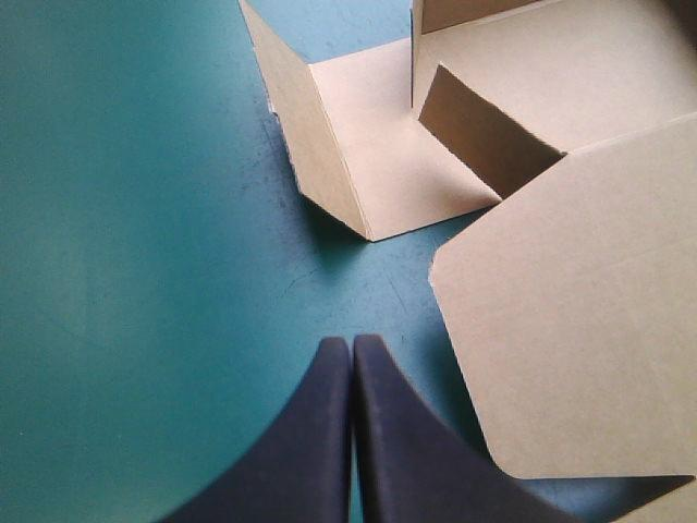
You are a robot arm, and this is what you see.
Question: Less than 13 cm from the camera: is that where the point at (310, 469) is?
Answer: yes

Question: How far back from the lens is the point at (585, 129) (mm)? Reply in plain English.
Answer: The estimated depth of the point at (585, 129) from the camera is 413 mm.

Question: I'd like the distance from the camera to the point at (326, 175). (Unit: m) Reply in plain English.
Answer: Looking through the camera, the point at (326, 175) is about 0.347 m away.

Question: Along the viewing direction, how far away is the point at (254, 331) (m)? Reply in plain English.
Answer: The camera sees the point at (254, 331) at a depth of 0.363 m.

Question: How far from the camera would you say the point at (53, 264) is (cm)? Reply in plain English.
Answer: From the lens, the point at (53, 264) is about 39.7 cm away.

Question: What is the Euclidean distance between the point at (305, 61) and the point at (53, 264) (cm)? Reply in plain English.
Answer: The Euclidean distance from the point at (305, 61) to the point at (53, 264) measures 25.7 cm.

